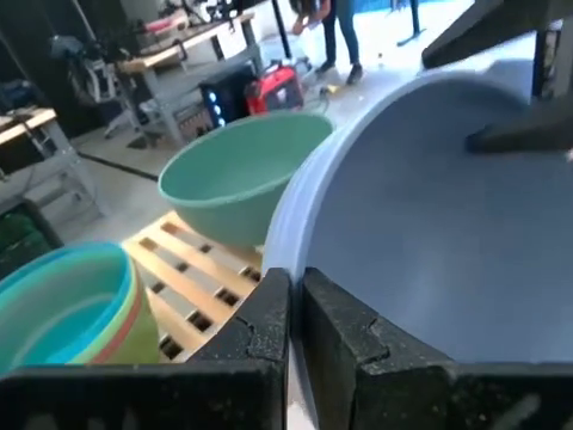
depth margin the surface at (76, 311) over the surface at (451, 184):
9 centimeters
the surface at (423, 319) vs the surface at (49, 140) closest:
The surface at (423, 319)
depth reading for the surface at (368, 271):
16 centimeters
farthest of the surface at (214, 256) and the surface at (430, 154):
The surface at (214, 256)
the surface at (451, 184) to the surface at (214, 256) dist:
22 centimeters
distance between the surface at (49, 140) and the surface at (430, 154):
324 centimeters
